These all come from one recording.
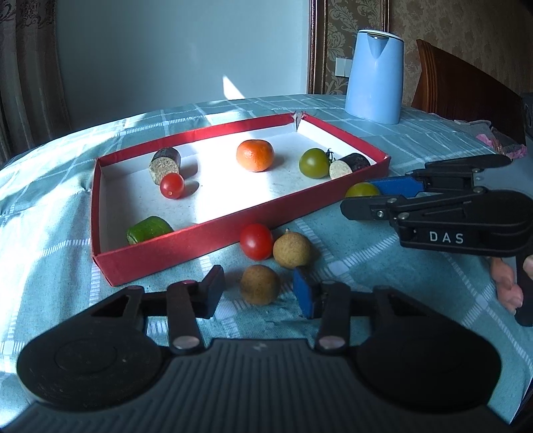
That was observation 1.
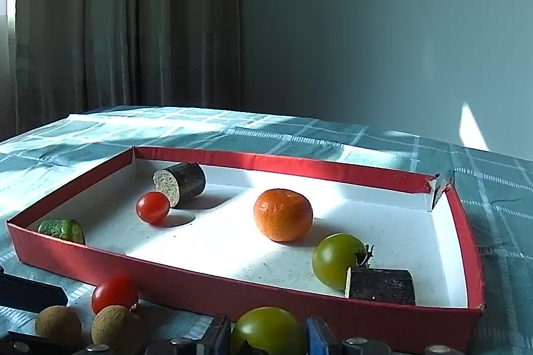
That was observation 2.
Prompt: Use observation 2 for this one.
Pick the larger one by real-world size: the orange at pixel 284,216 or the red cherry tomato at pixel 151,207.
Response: The orange.

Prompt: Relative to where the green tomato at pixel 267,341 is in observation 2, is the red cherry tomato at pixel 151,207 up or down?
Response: Up.

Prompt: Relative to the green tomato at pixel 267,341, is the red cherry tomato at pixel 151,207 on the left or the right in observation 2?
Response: Left.

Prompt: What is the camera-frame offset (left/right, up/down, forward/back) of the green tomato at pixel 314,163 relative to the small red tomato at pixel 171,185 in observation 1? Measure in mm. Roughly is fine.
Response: Right 144 millimeters, up 28 millimeters, forward 38 millimeters.

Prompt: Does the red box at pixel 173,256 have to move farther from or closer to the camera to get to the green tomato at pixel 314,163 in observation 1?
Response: Farther.

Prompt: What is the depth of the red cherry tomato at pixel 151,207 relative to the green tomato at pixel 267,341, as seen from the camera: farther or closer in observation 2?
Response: Farther.

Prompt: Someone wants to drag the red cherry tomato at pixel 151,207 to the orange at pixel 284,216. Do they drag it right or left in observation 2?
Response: Right.

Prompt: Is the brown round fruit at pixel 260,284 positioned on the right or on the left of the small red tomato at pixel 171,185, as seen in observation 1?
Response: Right.

